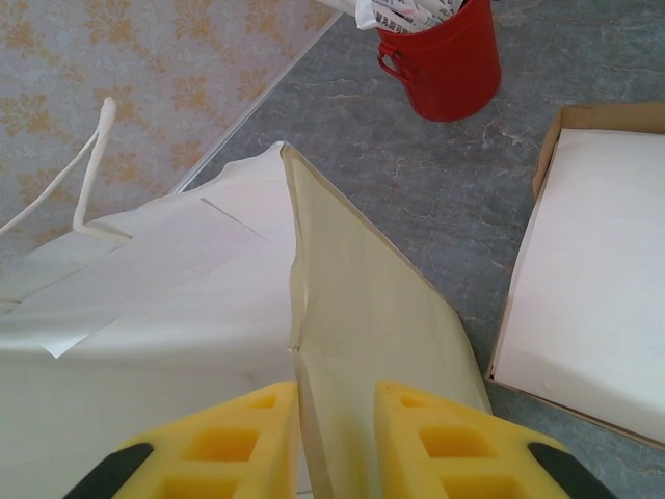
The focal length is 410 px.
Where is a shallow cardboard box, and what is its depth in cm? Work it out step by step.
Pixel: (597, 281)
Endpoints: (576, 106), (576, 412)
Size in pixels = 412 - 106 = 306 px
Physical size ≈ 21.2 cm
Depth = focal length × physical size / size in pixels = 410 × 21.2 / 306 = 28.4 cm
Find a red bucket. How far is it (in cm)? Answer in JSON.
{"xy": [445, 64], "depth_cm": 33.1}
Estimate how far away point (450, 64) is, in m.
0.332
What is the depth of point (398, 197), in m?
0.396
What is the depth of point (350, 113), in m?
0.458
